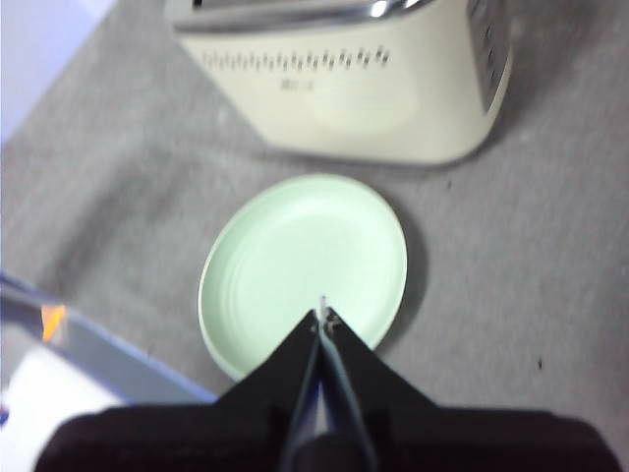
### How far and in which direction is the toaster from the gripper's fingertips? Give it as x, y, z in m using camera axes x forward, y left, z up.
(0.173, -0.047, 0.132)

